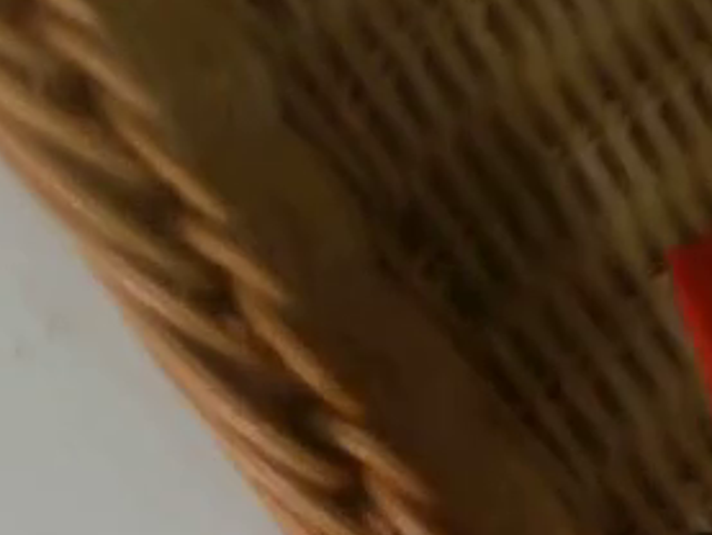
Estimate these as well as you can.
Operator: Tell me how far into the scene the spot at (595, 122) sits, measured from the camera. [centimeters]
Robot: 21.2
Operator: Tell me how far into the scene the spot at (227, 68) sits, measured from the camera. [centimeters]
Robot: 19.9
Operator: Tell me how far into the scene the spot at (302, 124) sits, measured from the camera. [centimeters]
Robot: 20.6
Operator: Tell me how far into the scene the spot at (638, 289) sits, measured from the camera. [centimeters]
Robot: 20.9
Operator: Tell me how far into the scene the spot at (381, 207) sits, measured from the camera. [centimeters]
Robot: 20.8
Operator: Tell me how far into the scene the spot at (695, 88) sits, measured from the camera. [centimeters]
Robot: 21.3
